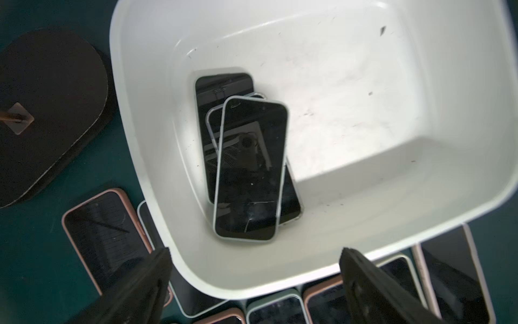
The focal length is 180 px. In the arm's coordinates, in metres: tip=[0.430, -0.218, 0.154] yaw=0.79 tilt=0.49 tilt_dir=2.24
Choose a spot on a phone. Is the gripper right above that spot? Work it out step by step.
Phone: at (251, 163)
Spot straight below the gripper: (250, 209)
Offset right in the picture ≈ 0.000 m
Offset up in the picture ≈ 0.045 m
Picture right, in the arm's axes = (cos(yaw), sin(yaw)) = (cos(0.79), sin(0.79)) = (0.704, 0.710)
Picture up, in the arm's axes = (-sin(yaw), cos(yaw)) = (-0.710, 0.704)
Move = offset right × picture right + offset up × picture up = 0.000 × (0.704, 0.710) + 0.045 × (-0.710, 0.704) = (-0.032, 0.032) m
Target = tip + move = (0.430, -0.218) + (-0.032, 0.032) = (0.398, -0.186) m
Length of the move = √((-0.032)² + 0.032²) = 0.045 m
Lined up (within 0.02 m)? 0.045 ≥ 0.02, so no
